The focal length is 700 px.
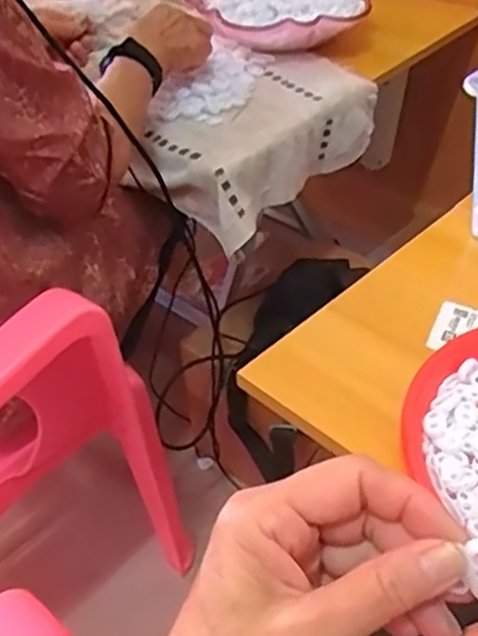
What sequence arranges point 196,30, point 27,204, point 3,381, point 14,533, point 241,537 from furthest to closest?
point 14,533, point 196,30, point 27,204, point 3,381, point 241,537

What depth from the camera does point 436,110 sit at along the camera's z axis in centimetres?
115.7

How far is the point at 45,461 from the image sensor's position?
2.275ft

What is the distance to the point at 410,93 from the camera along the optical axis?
1134 mm

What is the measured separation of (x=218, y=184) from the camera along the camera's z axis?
0.718m

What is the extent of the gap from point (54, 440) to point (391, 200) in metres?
0.810

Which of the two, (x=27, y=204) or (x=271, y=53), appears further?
(x=271, y=53)

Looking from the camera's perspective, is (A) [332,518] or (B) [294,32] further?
(B) [294,32]

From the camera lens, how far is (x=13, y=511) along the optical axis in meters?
1.005

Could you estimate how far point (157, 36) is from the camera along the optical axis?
76.0 centimetres

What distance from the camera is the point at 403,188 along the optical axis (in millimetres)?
1255

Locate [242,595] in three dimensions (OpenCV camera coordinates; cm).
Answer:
(0.1, 9.1, 22.5)

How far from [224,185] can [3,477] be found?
1.182 ft

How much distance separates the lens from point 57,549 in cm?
95.8

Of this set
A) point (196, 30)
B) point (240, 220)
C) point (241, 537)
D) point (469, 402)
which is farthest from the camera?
point (196, 30)

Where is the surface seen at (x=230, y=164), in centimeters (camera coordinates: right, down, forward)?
(-0.8, -15.6, 72.2)

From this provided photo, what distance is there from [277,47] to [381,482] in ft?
2.385

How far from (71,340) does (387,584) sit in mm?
395

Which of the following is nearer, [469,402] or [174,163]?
[469,402]

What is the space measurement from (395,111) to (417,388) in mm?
778

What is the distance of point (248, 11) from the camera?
89.9cm

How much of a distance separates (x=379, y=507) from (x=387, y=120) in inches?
39.14

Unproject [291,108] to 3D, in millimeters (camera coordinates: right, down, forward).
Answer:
(60, -235, 796)
